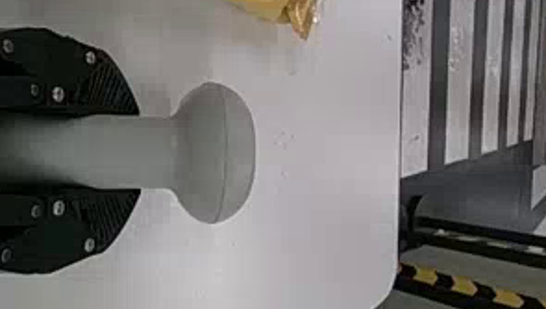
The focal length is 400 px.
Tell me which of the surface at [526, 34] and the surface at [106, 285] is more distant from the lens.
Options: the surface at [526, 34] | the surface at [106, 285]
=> the surface at [526, 34]
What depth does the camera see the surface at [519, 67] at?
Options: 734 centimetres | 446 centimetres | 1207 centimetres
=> 446 centimetres
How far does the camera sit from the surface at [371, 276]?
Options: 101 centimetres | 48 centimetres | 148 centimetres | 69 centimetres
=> 48 centimetres
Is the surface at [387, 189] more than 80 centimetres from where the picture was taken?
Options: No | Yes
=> No
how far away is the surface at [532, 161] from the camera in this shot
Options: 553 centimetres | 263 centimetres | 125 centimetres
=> 553 centimetres
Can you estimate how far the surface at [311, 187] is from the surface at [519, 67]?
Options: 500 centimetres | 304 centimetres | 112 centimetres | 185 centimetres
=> 500 centimetres
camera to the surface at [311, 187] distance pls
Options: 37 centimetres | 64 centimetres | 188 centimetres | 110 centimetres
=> 37 centimetres
